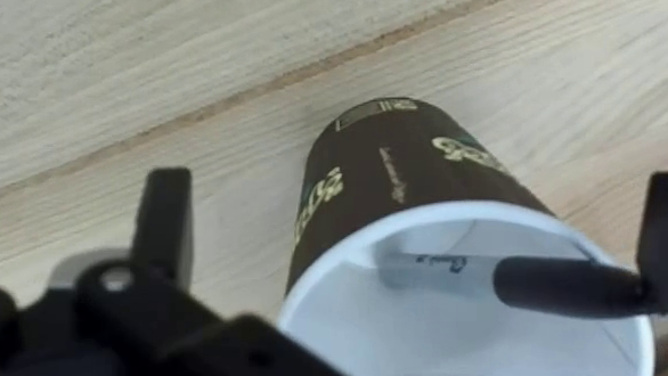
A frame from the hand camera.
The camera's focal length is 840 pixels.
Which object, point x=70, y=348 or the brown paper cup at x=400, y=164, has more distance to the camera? The brown paper cup at x=400, y=164
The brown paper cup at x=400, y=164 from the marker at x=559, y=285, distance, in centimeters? 4.7 cm
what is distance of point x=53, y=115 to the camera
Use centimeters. 27.6 cm
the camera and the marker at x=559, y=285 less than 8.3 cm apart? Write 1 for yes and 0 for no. 0
